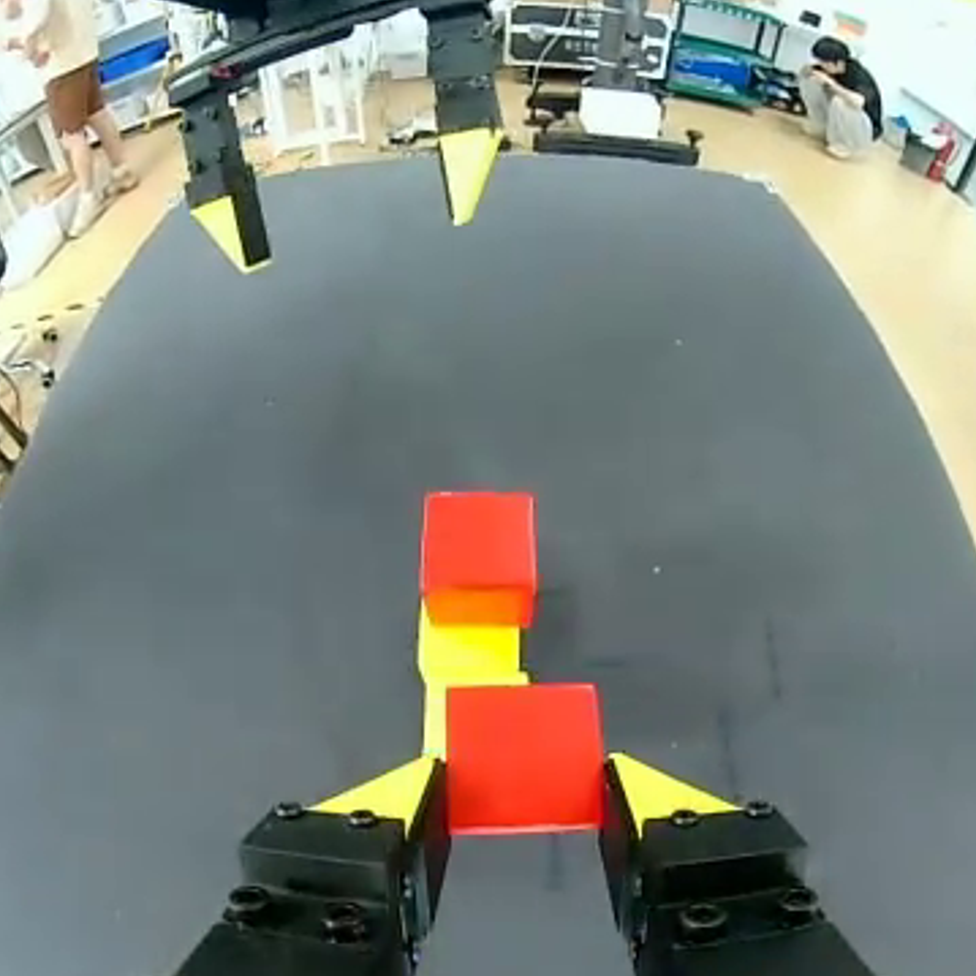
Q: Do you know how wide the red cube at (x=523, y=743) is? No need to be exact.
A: Best guess: 1 in.
